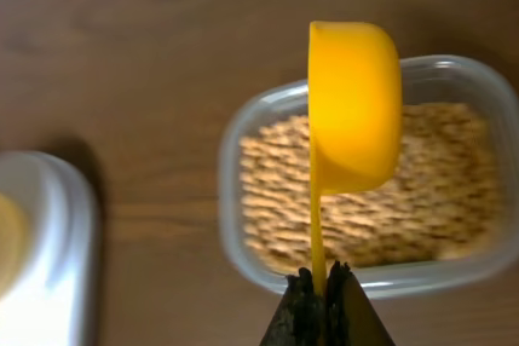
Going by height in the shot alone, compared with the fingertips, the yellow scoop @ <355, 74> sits higher.
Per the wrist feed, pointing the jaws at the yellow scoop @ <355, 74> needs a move up.
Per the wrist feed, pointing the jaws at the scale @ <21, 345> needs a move down.
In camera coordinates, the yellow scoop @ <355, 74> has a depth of 117 mm.
